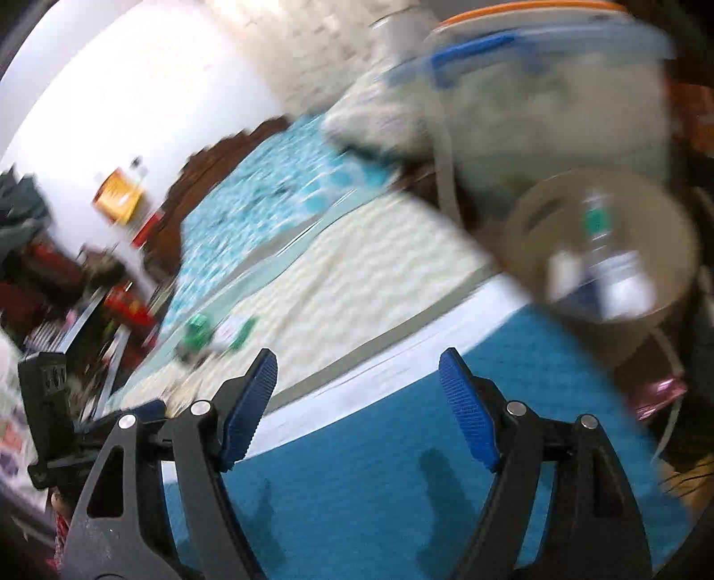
Do you think the spot at pixel (235, 80) or the spot at pixel (520, 325) is closer to the camera? Answer in a sentence.
The spot at pixel (520, 325) is nearer.
Do you think the spot at pixel (327, 378) or the spot at pixel (316, 116) is closer to the camera? Answer in a sentence.
The spot at pixel (327, 378) is nearer.
Do you think the spot at pixel (380, 492) or the spot at pixel (143, 256) is closer to the camera? Answer in a sentence.
The spot at pixel (380, 492) is nearer.
